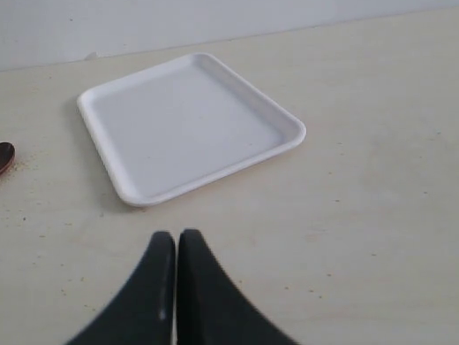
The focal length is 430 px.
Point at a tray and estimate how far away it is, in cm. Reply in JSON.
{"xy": [178, 124], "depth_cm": 49.3}
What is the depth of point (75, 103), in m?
0.581
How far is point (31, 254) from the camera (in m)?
0.372
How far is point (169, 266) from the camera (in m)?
0.094
